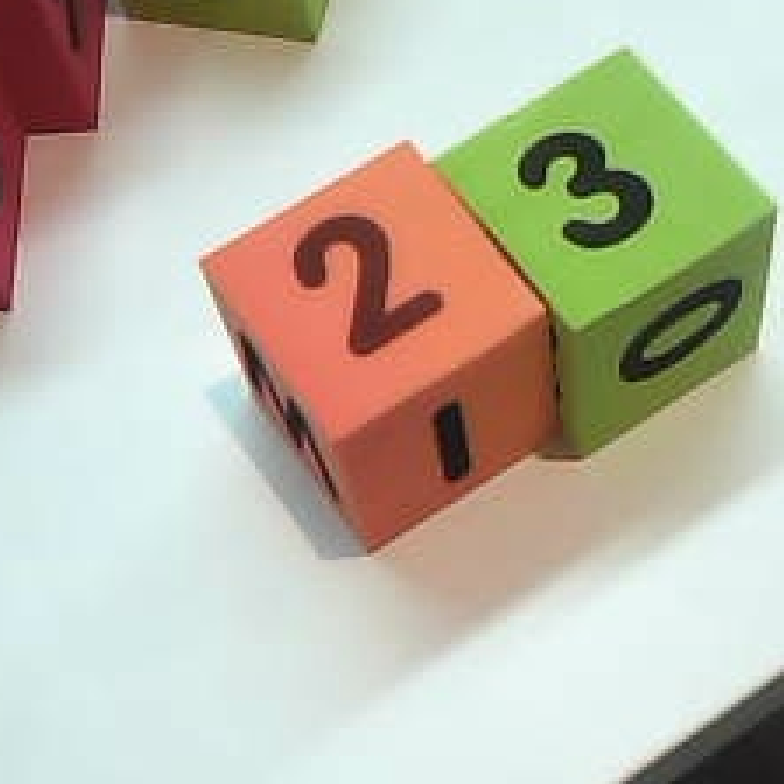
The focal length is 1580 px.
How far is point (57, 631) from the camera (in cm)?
33.6
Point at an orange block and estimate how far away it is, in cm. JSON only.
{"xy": [386, 327], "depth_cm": 30.4}
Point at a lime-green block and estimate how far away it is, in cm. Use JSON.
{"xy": [603, 187], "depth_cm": 31.6}
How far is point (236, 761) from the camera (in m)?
0.322
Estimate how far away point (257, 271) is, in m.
0.310
